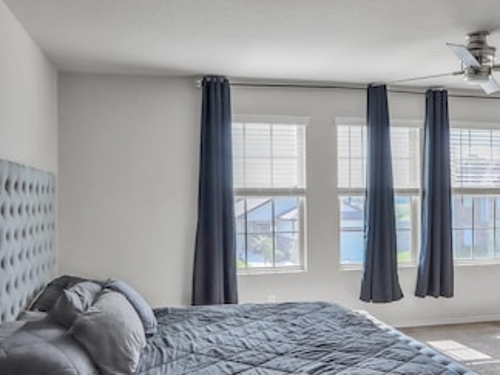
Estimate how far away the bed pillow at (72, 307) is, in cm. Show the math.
Edges: (90, 280), (56, 324)
True size ~ 26.5 cm
Apparent size = sqrt((90 - 56)**2 + (324 - 280)**2) = 56 px
Focal length ~ 560 px
Distance = focal length * true size / apparent size = 560 * 26.5 / 56 = 265.0 cm
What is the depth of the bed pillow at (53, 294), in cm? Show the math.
Edges: (31, 310), (76, 276)
True size ~ 34.1 cm
Apparent size = sqrt((76 - 31)**2 + (310 - 276)**2) = 56 px
Distance = focal length * true size / apparent size = 560 * 34.1 / 56 = 341.0 cm
